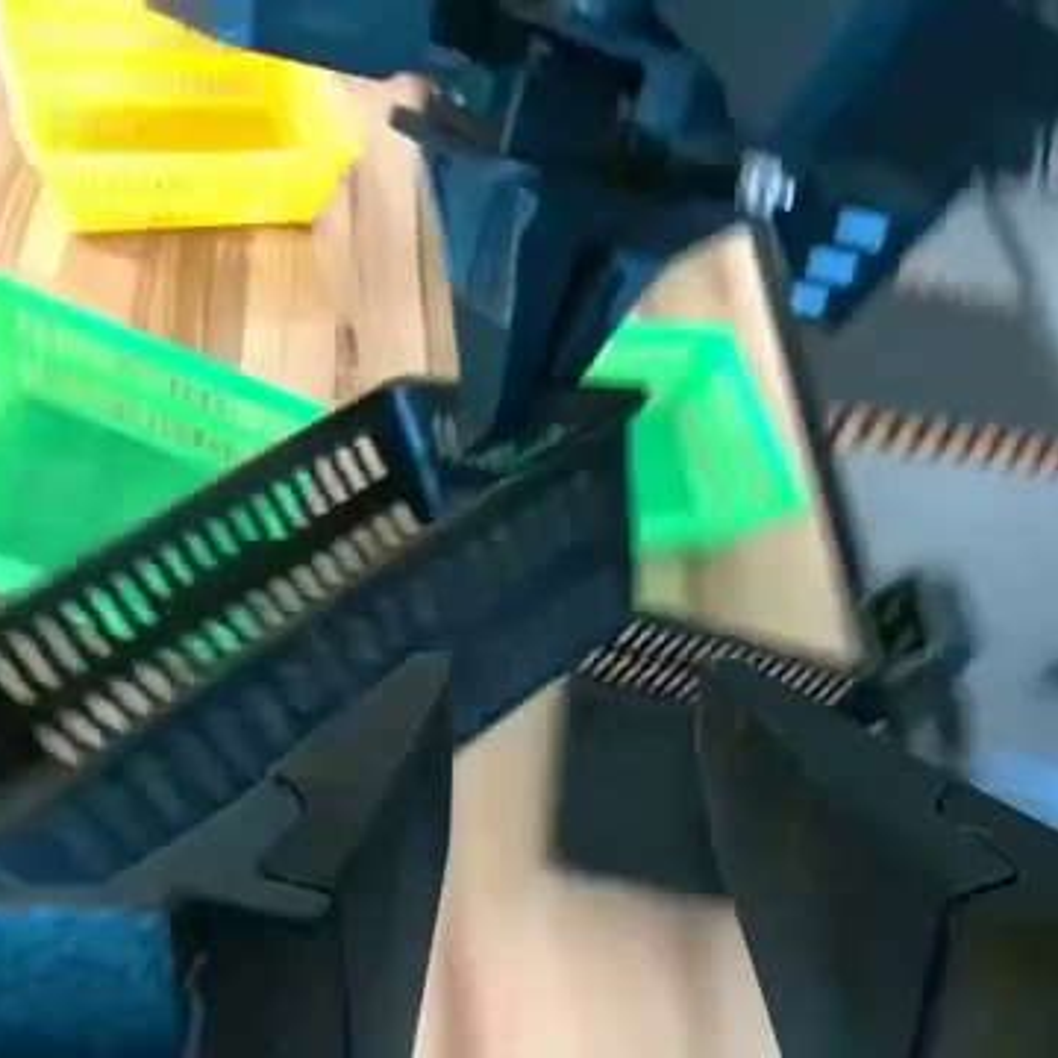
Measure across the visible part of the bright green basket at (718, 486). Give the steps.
True size ≈ 12.1 cm
Edge pixels: (665, 323), (730, 543)
Size in pixels = √((730 − 665)² + (543 − 323)²) = 229 px
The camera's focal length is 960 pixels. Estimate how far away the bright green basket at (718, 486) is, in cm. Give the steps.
Depth = focal length × true size / size in pixels = 960 × 12.1 / 229 = 50.7 cm
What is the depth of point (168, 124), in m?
0.513
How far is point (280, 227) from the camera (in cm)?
51.2
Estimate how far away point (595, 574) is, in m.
0.189
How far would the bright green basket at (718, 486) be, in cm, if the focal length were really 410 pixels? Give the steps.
Depth = focal length × true size / size in pixels = 410 × 12.1 / 229 = 21.7 cm
